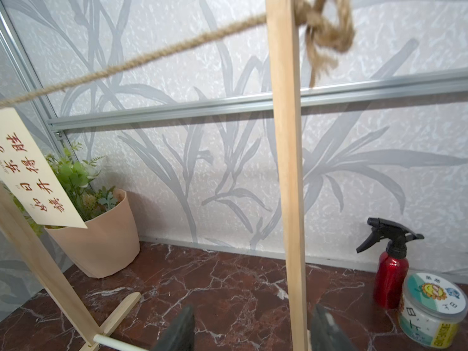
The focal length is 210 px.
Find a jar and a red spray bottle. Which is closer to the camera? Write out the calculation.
Jar: at (434, 304), depth: about 33.9 cm
Red spray bottle: at (394, 265), depth: about 39.1 cm
Comparison: 33.9 < 39.1
Answer: jar
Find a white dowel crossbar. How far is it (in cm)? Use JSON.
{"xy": [117, 344], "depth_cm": 42.0}
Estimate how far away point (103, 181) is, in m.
0.72
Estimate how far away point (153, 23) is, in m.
0.46
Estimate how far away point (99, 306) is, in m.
0.53
